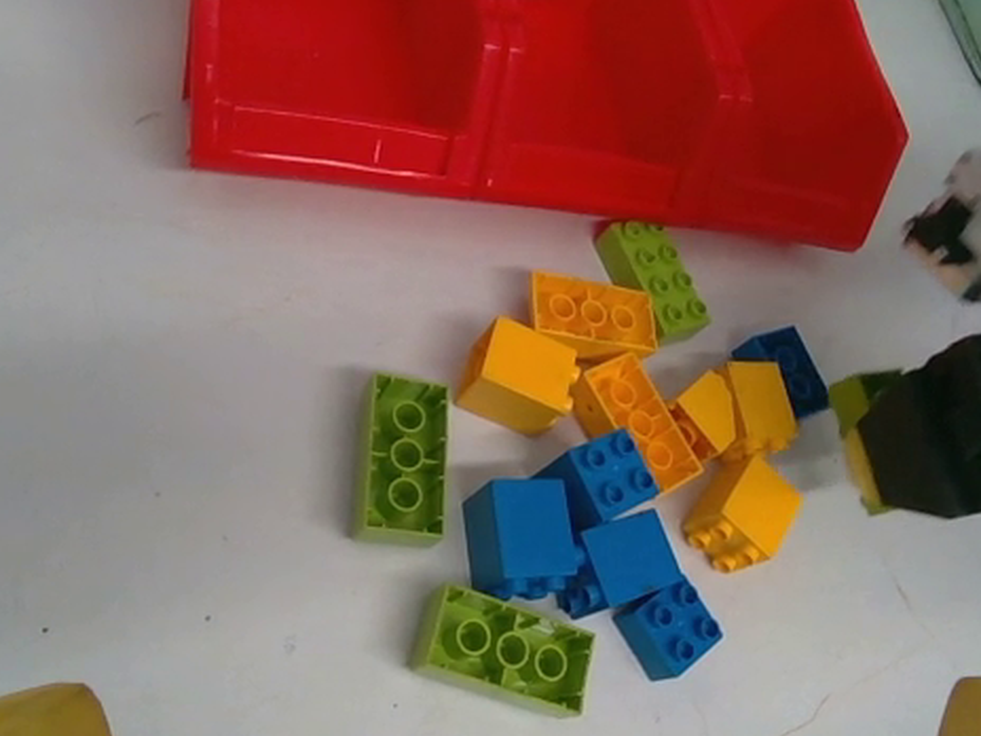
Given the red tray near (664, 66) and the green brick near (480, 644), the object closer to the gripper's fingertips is the green brick.
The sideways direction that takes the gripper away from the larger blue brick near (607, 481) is left.
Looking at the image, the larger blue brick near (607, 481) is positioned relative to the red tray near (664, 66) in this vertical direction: down.
